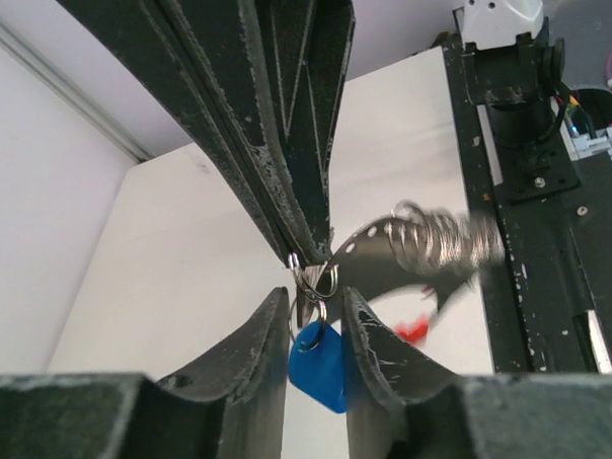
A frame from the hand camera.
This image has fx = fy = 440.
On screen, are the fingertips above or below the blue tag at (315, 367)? above
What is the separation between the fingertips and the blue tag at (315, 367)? about 2.7 cm
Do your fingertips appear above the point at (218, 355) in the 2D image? yes
